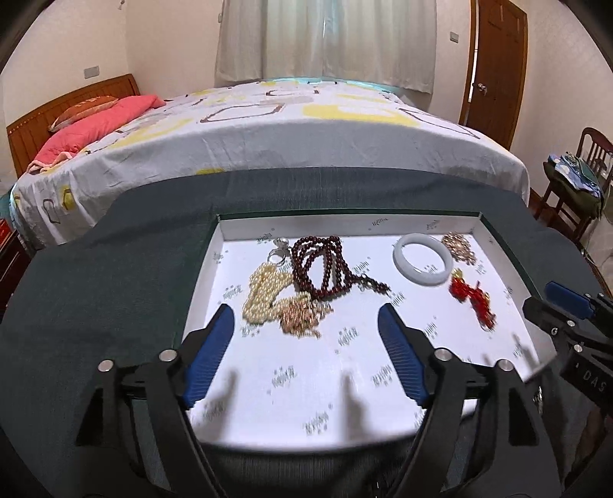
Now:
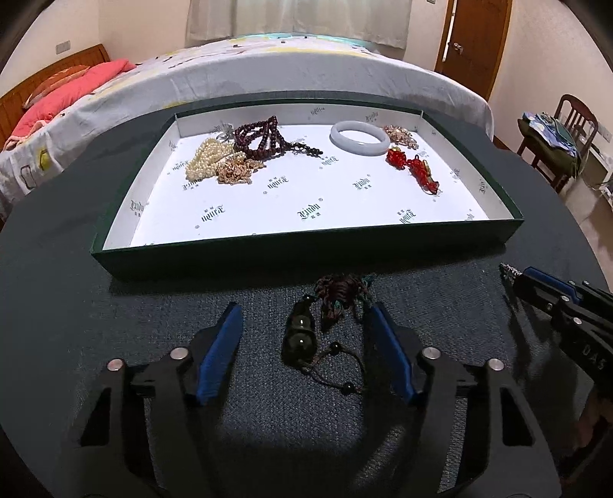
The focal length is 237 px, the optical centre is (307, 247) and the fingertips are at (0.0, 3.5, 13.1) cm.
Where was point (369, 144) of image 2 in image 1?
[435, 274]
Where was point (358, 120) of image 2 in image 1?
[420, 232]
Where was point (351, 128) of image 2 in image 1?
[413, 242]
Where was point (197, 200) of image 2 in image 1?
[262, 355]
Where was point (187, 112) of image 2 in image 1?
[232, 215]
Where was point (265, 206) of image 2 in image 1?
[339, 371]
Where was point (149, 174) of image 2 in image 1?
[200, 303]
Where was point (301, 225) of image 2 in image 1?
[376, 397]
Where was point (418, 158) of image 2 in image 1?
[479, 286]
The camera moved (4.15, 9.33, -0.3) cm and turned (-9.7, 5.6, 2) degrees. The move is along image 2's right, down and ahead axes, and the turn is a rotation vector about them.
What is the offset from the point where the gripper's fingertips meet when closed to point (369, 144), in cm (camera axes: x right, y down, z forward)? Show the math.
In image 1: (435, 274)
Lens distortion: too large to triangulate
Depth ≈ 22.5 cm
Right of the camera ≈ 6.6 cm
Down from the camera ≈ -10.8 cm
Offset = (right, down, depth) - fingertips = (6.6, -10.8, 22.5) - (0.0, 3.5, 13.1) = (6.6, -14.3, 9.4) cm
Would closing now pinch that exact spot? no
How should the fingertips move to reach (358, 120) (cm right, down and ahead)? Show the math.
In image 1: (420, 232)
Lens distortion: too large to triangulate
Depth ≈ 27.0 cm
Right of the camera ≈ 6.6 cm
Down from the camera ≈ -16.5 cm
Offset = (right, down, depth) - fingertips = (6.6, -16.5, 27.0) - (0.0, 3.5, 13.1) = (6.6, -20.0, 13.9) cm
Would closing now pinch that exact spot? no
